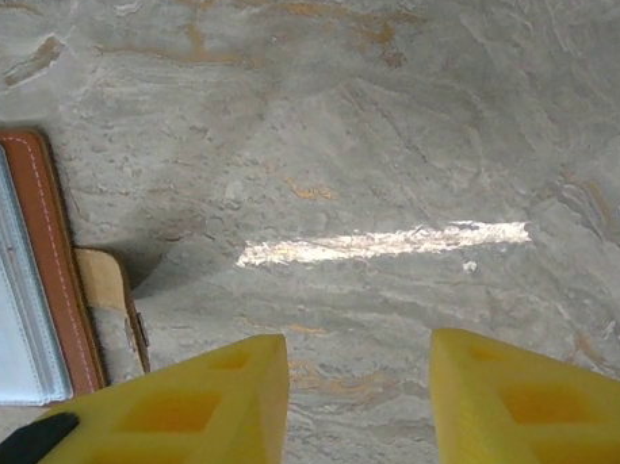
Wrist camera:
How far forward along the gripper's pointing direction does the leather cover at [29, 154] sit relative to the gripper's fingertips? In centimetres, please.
Estimated 7.6 centimetres.
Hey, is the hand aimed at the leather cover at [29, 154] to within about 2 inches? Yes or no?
no
